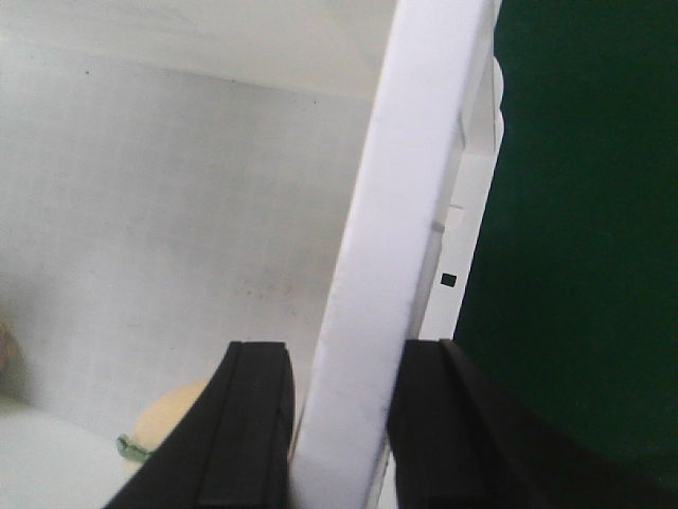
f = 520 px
- the spot at <215, 229> observed depth: 356 mm
- the spot at <285, 325> observed depth: 342 mm
- the spot at <143, 154> observed depth: 371 mm
- the spot at <656, 322> observed depth: 318 mm
- the spot at <658, 270> observed depth: 320 mm
- the spot at <29, 418> observed depth: 373 mm
- the spot at <5, 266> camera distance: 386 mm
- range the spot at <29, 418> to the spot at <5, 266>: 110 mm
